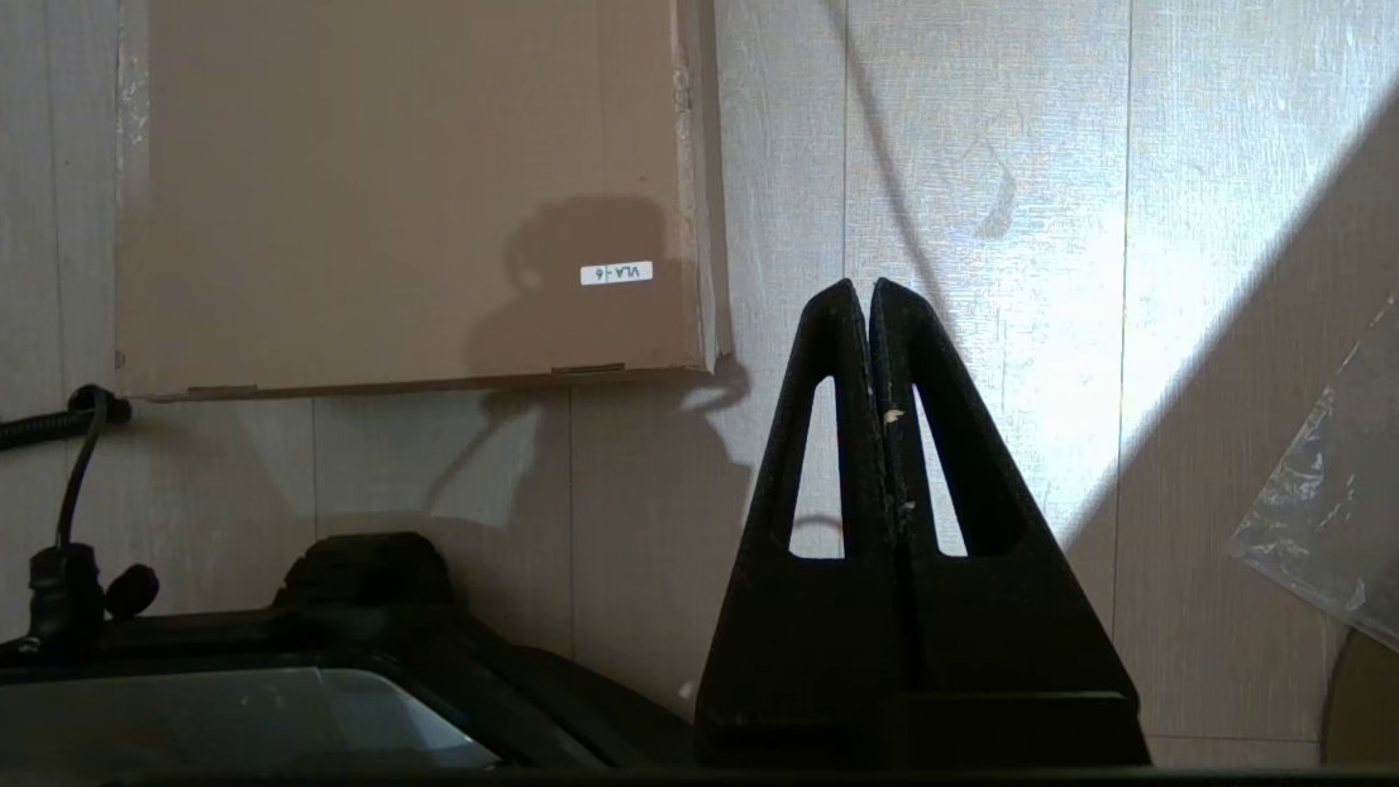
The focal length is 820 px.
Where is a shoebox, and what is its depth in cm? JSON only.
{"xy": [410, 137], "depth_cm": 49.7}
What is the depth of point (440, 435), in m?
0.65
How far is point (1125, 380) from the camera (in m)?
0.65
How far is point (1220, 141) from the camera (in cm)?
66.3
